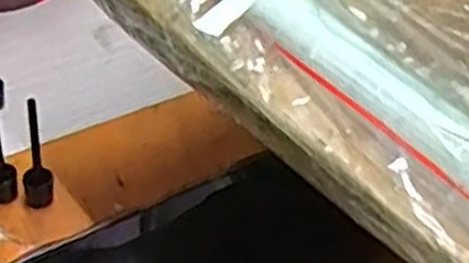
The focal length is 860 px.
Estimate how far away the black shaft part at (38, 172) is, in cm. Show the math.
Opposite edges: (35, 99), (35, 209)
Actual size ≈ 5.4 cm
Size in the image = 209 - 99 = 110 px
Distance = focal length * actual size / size in the image = 860 * 5.4 / 110 = 42.2 cm
